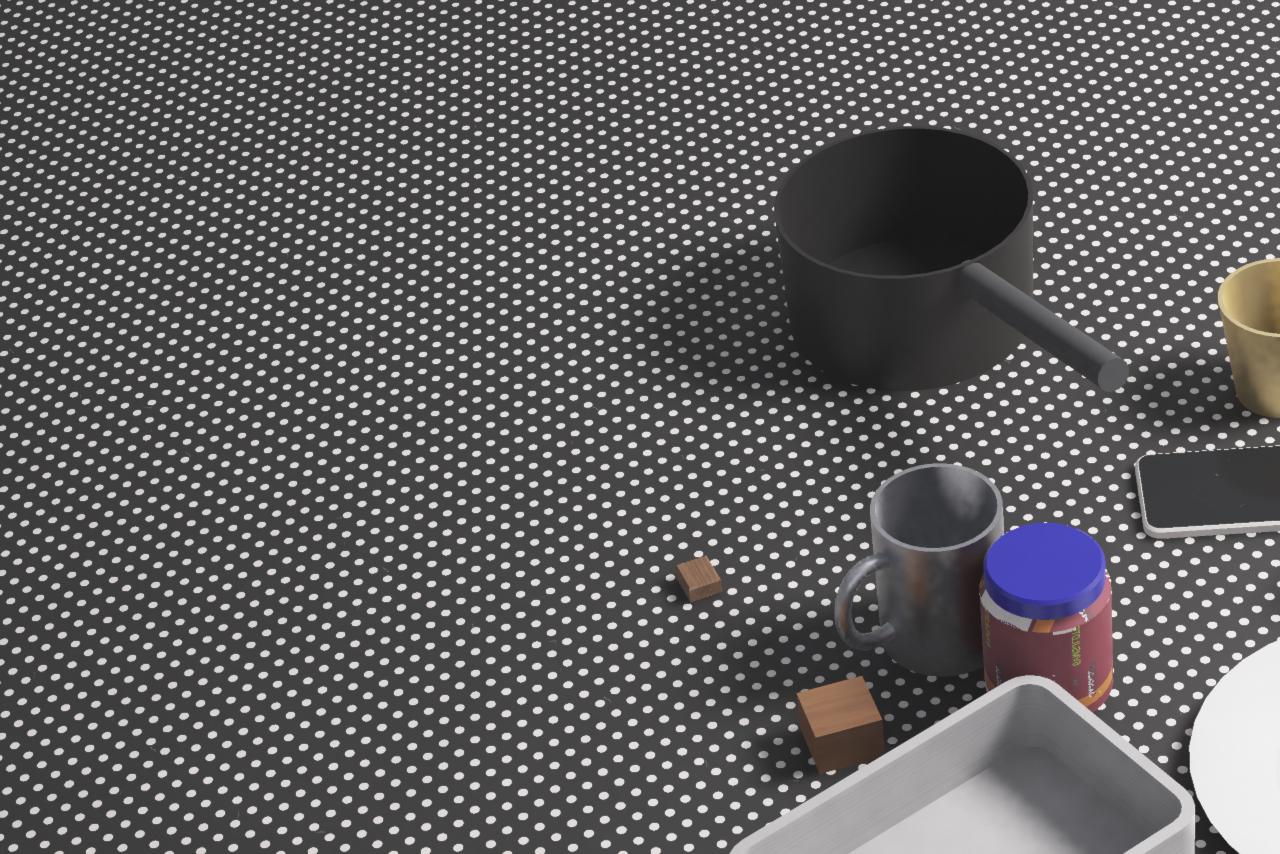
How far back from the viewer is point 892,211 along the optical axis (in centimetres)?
208.7

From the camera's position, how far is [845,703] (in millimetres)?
1727

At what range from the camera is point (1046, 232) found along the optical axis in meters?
2.096

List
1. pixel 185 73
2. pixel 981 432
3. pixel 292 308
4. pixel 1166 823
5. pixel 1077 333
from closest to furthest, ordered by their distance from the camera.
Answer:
pixel 1166 823 → pixel 1077 333 → pixel 981 432 → pixel 292 308 → pixel 185 73

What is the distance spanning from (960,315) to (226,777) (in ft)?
1.821

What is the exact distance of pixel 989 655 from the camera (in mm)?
1724

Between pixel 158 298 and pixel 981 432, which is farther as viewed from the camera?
pixel 158 298

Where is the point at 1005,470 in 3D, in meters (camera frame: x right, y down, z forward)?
(0.231, 0.028, 1.910)

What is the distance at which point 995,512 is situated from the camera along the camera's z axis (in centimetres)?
175.5

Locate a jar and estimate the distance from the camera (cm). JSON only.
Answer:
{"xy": [1048, 611], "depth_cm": 167.5}

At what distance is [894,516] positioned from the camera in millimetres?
1781

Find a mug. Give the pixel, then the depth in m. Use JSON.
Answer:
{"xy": [927, 579], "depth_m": 1.728}

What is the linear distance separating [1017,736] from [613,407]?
0.417 meters

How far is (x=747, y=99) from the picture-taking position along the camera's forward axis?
2264mm

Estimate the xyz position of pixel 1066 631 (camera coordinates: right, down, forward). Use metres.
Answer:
(0.238, 0.114, 1.682)

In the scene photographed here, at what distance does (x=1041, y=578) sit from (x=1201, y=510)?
205mm

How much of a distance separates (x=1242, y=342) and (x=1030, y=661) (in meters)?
0.304

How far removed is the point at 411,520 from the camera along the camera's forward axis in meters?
1.939

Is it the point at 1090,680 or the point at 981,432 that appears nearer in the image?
the point at 1090,680
